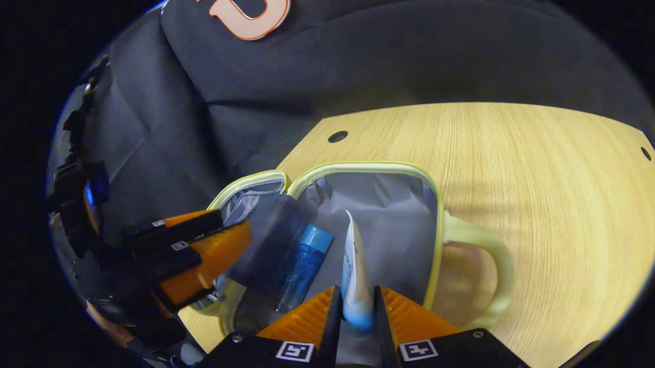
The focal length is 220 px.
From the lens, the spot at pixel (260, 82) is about 54.5 centimeters away.
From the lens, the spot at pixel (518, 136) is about 25.4 centimeters away.
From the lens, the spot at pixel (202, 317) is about 29.2 centimeters away.
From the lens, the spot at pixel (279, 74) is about 50.3 centimeters away.
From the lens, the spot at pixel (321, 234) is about 27.0 centimeters away.
